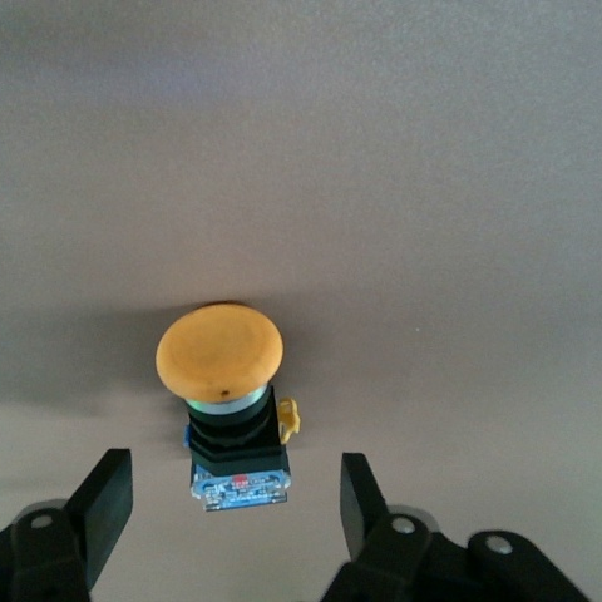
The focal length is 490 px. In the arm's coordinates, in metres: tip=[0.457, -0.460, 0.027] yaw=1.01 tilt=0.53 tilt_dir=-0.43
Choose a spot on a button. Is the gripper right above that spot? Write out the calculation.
Button: at (222, 356)
Where the gripper would land: (234, 473)
Error right in the picture: about -0.001 m
Error up in the picture: about 0.050 m
Picture right, in the arm's axes = (cos(yaw), sin(yaw)) = (cos(1.01), sin(1.01)) = (0.532, 0.847)
Picture up, in the arm's axes = (-sin(yaw), cos(yaw)) = (-0.847, 0.532)
Move = error right * picture right + error up * picture up = -0.001 * (0.532, 0.847) + 0.050 * (-0.847, 0.532) = (-0.043, 0.026) m
New position = tip + move = (0.457, -0.460) + (-0.043, 0.026) = (0.414, -0.434) m
Distance to move = sqrt((-0.043)^2 + 0.026^2) = 0.050 m
Lined up (within 0.02 m)? 0.050 >= 0.02, so no
